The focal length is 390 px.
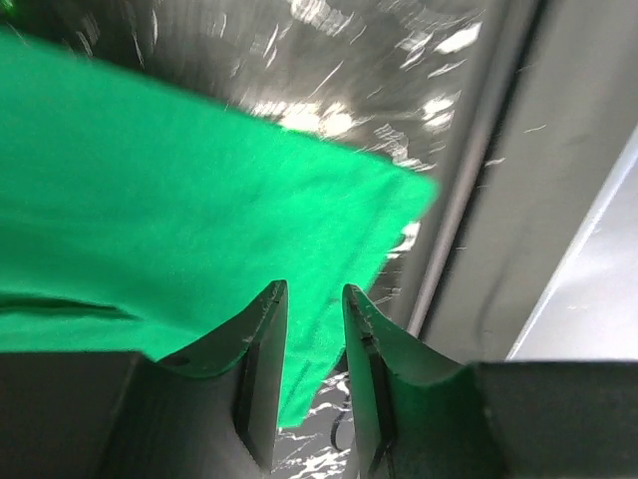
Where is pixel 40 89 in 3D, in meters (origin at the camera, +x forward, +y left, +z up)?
(0.119, 0.086, 0.047)

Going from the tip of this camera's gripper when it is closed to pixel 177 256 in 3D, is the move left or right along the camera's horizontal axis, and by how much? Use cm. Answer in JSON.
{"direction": "left", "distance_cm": 6.2}

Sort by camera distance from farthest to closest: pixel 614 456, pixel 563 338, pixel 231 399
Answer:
pixel 563 338
pixel 231 399
pixel 614 456

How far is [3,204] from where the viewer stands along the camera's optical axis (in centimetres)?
13.4

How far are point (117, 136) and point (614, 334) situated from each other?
601 mm

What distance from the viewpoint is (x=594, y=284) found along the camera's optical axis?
0.371m

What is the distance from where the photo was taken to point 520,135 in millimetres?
213

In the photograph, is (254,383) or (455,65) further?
(455,65)

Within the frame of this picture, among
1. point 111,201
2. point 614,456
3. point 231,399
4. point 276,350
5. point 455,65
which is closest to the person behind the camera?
point 614,456

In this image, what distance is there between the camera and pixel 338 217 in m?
0.192

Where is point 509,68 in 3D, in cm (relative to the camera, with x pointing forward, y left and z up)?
(18.6, -9.1, 8.4)

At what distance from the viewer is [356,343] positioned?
9.9cm

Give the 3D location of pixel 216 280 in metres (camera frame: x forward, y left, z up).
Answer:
(0.189, 0.050, -0.018)

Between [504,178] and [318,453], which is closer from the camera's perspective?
[504,178]

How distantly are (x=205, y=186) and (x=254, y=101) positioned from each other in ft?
0.127

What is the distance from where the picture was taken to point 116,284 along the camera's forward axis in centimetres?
16.8

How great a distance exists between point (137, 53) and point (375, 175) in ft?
0.361

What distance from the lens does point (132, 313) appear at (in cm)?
18.0

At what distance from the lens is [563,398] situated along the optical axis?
31 mm

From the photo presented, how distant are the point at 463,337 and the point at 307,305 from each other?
17.3cm

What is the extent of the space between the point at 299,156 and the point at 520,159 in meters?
0.139

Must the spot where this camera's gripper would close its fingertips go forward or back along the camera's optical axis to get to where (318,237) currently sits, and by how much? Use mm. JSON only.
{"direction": "forward", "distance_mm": 47}

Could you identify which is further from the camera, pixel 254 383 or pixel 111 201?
pixel 111 201

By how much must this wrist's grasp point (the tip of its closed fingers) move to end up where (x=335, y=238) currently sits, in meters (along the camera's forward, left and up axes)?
(0.050, -0.010, 0.022)

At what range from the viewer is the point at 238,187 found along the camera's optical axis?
0.163m

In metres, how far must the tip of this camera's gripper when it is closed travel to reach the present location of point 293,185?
0.052

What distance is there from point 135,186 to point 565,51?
0.689 feet
